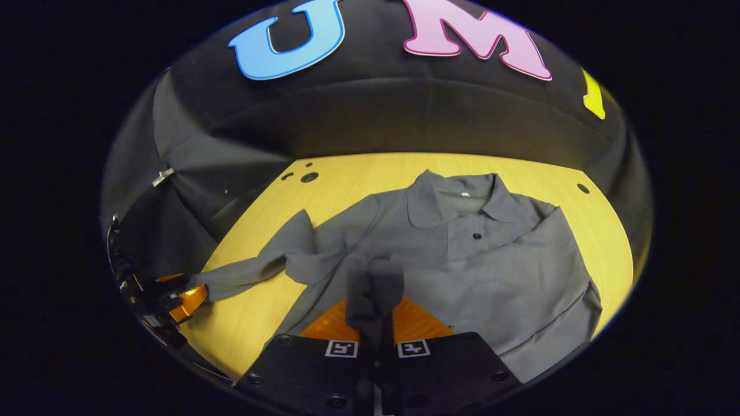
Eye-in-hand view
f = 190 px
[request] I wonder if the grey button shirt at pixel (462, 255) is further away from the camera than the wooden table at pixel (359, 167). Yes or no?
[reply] No
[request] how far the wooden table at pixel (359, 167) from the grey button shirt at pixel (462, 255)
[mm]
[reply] 367mm
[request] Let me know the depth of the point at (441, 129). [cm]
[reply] 41.4cm
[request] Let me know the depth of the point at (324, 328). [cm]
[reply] 8.2cm
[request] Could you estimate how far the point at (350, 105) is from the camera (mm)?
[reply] 381mm
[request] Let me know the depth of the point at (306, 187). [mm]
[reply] 457mm
